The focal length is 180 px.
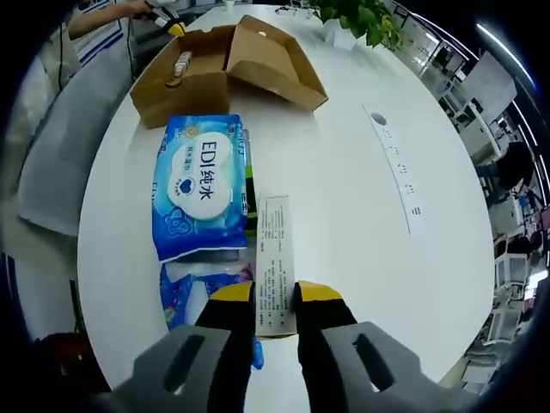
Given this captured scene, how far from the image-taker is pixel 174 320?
0.391ft

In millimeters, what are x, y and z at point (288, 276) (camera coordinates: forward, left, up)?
(114, -8, -49)

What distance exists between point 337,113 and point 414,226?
25.0 centimetres

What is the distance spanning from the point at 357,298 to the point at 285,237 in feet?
0.492

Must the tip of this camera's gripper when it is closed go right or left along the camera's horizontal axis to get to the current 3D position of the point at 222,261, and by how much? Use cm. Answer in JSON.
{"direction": "left", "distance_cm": 6.2}

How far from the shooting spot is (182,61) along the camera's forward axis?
28.4cm

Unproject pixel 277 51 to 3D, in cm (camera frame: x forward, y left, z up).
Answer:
(32.5, -0.3, 36.9)

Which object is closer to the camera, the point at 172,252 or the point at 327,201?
the point at 172,252

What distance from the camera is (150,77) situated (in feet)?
0.670

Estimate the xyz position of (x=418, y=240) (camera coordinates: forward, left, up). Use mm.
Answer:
(232, -244, -63)

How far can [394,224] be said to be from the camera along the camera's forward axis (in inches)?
9.28

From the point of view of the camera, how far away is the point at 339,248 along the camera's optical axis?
214 millimetres

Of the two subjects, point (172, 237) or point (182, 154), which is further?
point (182, 154)

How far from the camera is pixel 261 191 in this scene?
22.7 centimetres

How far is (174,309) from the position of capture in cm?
12.7

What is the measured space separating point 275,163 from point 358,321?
9.65 inches

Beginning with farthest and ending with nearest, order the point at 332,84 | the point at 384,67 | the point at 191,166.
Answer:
the point at 384,67
the point at 332,84
the point at 191,166

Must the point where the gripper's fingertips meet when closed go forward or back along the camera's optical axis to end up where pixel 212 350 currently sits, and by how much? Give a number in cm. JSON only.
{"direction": "back", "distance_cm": 8.2}

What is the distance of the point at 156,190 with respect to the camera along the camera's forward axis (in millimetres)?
172

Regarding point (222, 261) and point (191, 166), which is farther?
point (191, 166)

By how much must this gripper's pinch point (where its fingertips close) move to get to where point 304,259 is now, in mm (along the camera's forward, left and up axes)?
(77, -23, -11)

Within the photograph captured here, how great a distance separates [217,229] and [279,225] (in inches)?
2.53

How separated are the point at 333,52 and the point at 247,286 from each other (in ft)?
2.262

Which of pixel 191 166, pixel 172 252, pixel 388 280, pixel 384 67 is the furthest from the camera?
pixel 384 67

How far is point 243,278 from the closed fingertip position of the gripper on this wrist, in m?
0.048

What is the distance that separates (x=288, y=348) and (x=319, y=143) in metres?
0.289

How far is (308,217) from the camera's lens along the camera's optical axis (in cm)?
22.3
